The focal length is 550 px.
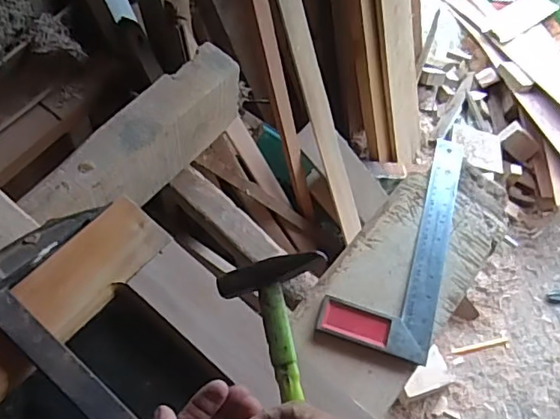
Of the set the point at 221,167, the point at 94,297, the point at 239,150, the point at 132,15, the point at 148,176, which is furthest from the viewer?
the point at 239,150

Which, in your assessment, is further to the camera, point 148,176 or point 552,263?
point 552,263

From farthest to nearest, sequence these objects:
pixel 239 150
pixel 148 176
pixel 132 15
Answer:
pixel 239 150
pixel 132 15
pixel 148 176

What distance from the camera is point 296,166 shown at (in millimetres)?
1078

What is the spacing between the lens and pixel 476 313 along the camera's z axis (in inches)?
52.94

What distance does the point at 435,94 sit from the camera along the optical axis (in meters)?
1.590

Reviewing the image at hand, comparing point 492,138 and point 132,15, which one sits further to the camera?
point 492,138

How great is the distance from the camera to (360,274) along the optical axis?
63.9 centimetres

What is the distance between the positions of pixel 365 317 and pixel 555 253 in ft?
3.465

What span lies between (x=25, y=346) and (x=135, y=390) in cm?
10.2

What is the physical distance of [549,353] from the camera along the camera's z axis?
1.347 meters

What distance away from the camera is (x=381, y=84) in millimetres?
1199

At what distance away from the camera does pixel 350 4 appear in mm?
1060

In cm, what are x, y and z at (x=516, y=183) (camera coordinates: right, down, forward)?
(63.8, -7.0, 152.3)

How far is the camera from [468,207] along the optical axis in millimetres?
696

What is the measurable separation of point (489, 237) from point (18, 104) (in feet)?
2.136

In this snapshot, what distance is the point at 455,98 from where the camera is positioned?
63.87 inches

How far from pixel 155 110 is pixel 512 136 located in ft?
3.783

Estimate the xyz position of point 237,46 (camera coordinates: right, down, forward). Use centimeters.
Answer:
(-8.7, -33.0, 111.7)

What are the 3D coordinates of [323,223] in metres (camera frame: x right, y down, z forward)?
(0.104, 0.033, 1.338)

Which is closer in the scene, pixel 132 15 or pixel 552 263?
pixel 132 15

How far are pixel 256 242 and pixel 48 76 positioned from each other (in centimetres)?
38.7

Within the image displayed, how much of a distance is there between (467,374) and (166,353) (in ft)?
3.248
